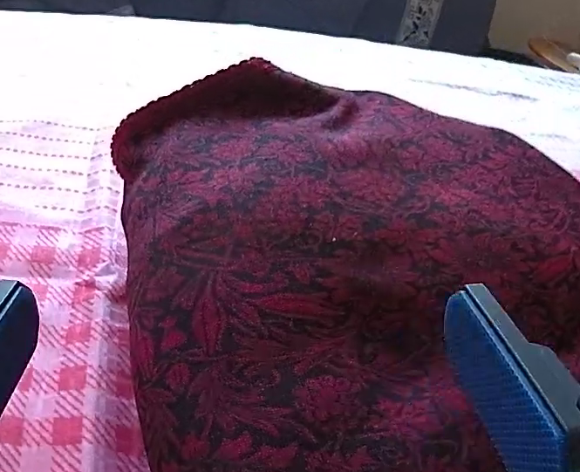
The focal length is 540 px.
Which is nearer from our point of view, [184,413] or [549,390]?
[549,390]

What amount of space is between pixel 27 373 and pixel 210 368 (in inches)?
4.28

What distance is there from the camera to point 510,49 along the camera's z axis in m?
1.86

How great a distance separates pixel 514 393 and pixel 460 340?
1.05 inches

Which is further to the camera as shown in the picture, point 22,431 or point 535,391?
point 22,431

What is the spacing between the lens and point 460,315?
115mm

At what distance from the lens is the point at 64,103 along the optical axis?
402 millimetres

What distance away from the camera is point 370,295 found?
0.591ft

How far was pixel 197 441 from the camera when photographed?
0.481 ft

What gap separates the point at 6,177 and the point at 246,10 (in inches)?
43.59

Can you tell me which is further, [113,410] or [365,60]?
[365,60]

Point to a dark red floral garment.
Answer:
[367, 243]

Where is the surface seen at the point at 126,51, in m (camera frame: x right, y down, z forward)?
(-0.168, -0.187, 0.512)

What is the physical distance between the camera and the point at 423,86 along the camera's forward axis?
61.5cm

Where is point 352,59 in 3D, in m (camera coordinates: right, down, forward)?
(0.081, -0.217, 0.642)

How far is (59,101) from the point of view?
40.3cm

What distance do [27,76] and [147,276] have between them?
34.0 centimetres

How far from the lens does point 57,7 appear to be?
1.17 metres
